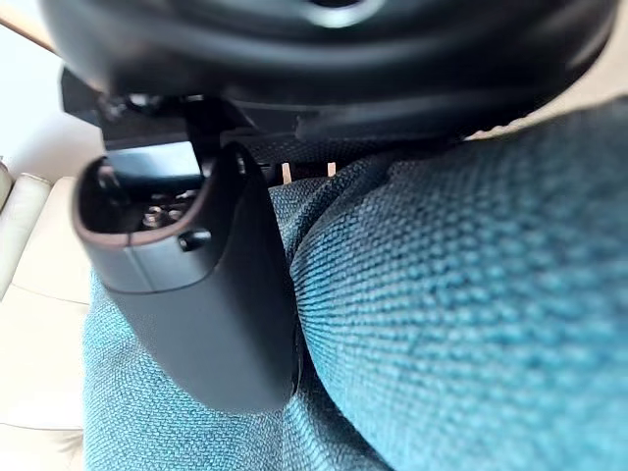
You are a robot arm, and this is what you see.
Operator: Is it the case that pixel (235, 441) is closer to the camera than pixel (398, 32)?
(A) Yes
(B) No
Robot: B
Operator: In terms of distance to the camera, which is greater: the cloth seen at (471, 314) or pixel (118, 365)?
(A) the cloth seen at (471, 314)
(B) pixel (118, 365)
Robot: B
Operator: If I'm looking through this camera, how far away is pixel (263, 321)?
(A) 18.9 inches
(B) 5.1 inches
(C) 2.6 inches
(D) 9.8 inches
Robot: C
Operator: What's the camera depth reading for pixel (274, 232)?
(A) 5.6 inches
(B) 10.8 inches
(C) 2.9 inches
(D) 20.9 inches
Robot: C
